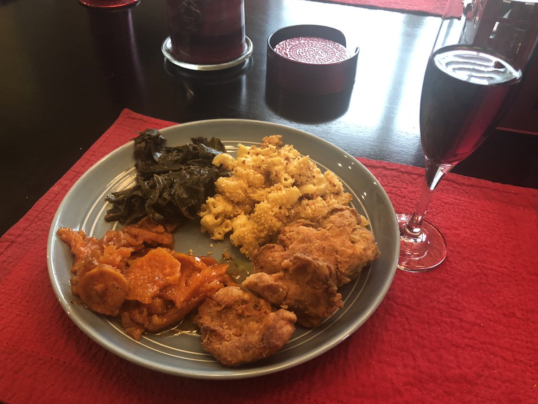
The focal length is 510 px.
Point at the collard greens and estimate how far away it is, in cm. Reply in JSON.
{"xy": [167, 180], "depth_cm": 45.9}
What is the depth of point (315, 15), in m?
0.803
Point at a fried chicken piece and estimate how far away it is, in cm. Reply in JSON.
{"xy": [242, 327], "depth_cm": 34.4}
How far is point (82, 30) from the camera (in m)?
0.728
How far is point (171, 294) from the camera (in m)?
0.368
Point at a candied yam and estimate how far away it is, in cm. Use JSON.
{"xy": [151, 274], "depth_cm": 37.6}
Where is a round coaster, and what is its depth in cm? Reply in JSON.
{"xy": [312, 50], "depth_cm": 61.0}
